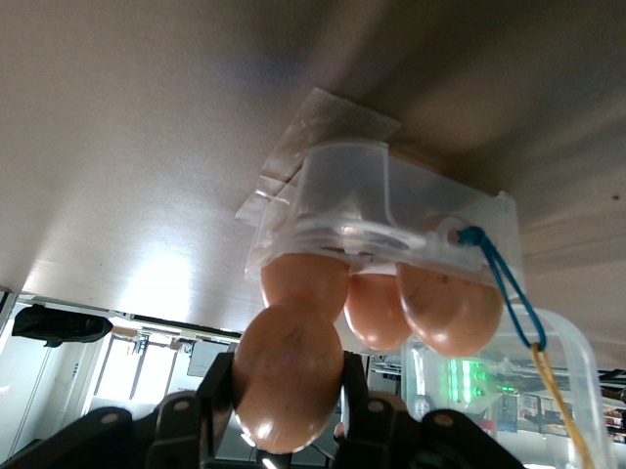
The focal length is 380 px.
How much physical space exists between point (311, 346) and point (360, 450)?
0.047m

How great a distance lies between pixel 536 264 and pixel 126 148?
224 millimetres

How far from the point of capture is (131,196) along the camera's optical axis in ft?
0.706

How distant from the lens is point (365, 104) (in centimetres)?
11.3

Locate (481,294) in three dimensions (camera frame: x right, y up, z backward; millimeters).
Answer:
(59, -21, -134)

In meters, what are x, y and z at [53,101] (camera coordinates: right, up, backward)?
(-0.095, 0.049, -0.136)

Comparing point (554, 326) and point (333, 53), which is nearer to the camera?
point (333, 53)

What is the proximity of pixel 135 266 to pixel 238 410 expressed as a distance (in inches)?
12.67

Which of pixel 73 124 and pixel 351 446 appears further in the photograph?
pixel 73 124

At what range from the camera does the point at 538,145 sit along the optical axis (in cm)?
11.9

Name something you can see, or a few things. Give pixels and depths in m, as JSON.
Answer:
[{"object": "smooth orange-tan egg", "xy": [287, 377], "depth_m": 0.128}]

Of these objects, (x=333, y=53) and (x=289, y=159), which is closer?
(x=333, y=53)

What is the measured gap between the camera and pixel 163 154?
0.533 feet

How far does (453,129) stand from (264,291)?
100 millimetres

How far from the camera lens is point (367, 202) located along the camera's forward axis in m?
0.121

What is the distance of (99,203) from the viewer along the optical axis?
0.235 m

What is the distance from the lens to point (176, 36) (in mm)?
100

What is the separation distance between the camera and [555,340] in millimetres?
154
